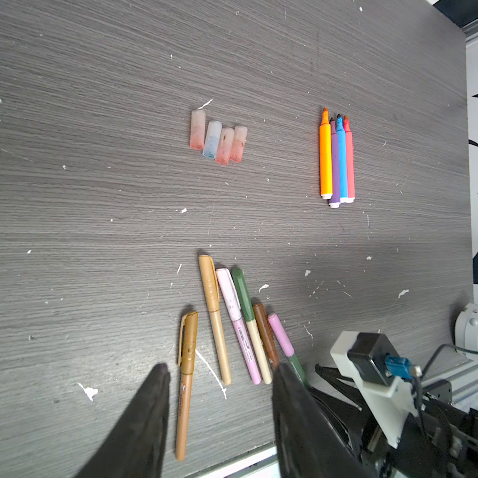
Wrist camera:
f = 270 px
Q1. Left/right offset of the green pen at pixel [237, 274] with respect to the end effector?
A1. Right: 24mm.

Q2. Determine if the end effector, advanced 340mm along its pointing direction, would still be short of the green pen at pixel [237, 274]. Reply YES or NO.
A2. NO.

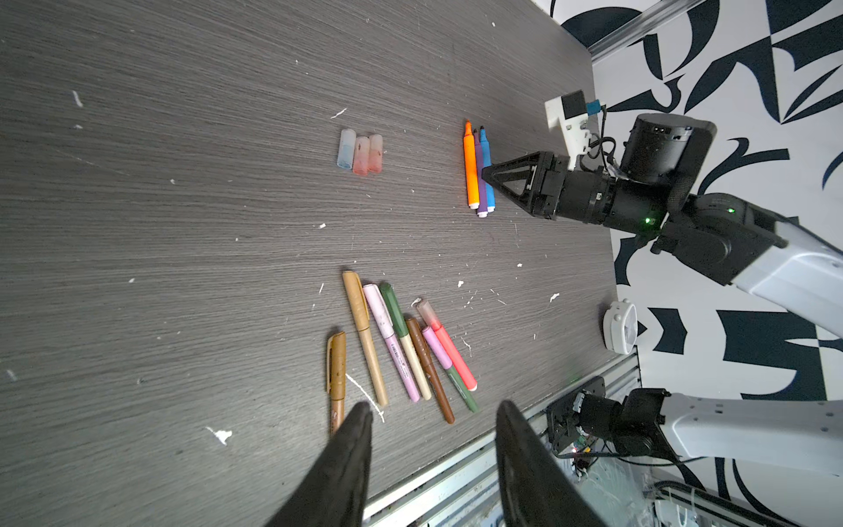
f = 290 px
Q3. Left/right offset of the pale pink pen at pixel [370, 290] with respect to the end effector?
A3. Left: 61mm.

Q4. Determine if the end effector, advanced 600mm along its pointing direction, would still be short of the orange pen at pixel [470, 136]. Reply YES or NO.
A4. NO.

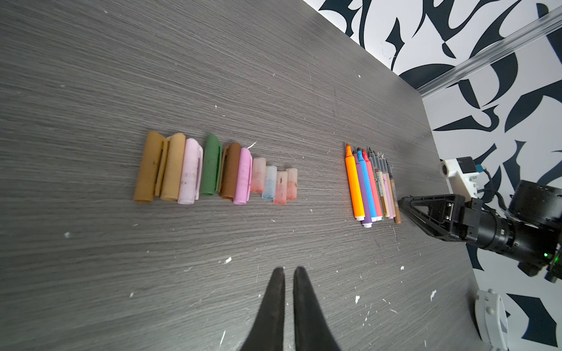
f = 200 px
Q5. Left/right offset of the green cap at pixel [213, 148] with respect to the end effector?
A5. Left: 74mm.

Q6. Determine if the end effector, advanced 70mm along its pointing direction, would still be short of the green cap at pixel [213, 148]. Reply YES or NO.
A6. YES.

